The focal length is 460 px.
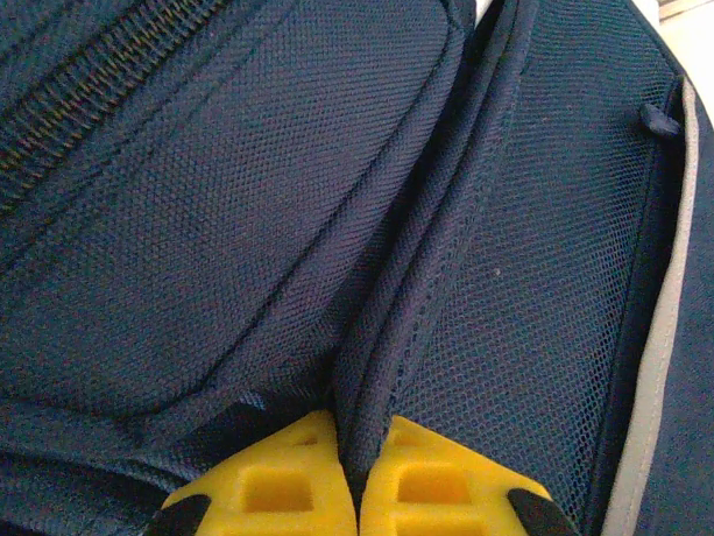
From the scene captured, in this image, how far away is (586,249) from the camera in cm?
13.4

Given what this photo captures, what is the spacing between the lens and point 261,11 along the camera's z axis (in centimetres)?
8.0

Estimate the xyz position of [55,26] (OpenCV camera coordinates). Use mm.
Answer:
(-45, -36, 67)

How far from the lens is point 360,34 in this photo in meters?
0.09

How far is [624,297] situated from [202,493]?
0.13 m

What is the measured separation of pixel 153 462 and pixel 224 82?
0.214ft

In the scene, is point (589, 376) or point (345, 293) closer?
point (345, 293)

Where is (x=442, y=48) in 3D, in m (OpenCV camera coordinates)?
(0.019, -0.050, 0.104)

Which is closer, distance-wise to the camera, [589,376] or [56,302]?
[56,302]

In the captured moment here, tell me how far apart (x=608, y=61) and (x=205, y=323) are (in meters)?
0.15

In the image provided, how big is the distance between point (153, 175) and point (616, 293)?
128mm

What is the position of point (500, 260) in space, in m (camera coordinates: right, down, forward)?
(0.038, -0.002, 0.122)

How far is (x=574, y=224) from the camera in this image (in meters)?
0.13

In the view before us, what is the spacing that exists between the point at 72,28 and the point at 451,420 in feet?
0.33

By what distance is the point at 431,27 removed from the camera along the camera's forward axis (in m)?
0.10

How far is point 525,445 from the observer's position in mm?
111

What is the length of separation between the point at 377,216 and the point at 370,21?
0.04 metres

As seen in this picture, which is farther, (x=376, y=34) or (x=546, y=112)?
(x=546, y=112)

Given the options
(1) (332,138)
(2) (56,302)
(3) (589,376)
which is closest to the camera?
(2) (56,302)

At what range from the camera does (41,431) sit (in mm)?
69

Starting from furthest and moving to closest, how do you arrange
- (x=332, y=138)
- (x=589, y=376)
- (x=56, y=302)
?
(x=589, y=376) > (x=332, y=138) > (x=56, y=302)

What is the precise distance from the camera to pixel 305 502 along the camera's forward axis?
0.07 meters

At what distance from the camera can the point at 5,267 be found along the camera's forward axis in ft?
0.21
